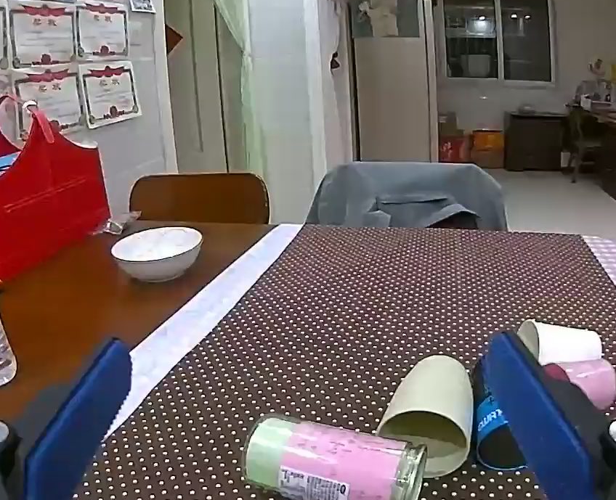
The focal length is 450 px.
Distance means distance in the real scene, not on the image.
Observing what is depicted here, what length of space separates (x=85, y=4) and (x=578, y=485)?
4.979 feet

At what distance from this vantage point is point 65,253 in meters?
0.892

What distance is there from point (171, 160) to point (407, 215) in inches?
41.49

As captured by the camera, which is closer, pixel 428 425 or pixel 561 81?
pixel 428 425

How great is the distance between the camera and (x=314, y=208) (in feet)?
3.996

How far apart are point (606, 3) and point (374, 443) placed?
5.465 meters

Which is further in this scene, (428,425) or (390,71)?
(390,71)

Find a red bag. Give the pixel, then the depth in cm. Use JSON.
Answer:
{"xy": [27, 200], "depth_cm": 80.0}

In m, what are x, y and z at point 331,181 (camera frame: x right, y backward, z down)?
(0.063, -1.181, -0.182)

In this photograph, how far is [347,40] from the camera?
137.74 inches

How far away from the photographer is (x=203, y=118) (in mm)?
2461

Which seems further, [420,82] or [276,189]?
[420,82]

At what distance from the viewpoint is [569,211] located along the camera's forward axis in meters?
3.050

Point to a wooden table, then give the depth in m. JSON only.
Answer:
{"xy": [70, 309], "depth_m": 0.655}

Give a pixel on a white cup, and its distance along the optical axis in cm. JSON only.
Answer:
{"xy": [561, 342], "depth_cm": 40.0}

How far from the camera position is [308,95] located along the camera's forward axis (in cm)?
243.4

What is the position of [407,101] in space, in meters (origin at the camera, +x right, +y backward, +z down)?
(0.880, -3.689, -1.292)

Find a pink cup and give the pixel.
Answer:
(586, 382)

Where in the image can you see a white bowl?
(157, 252)

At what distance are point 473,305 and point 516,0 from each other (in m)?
4.908

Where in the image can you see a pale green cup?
(430, 418)

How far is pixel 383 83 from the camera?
3.687 metres

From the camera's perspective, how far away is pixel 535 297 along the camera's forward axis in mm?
605
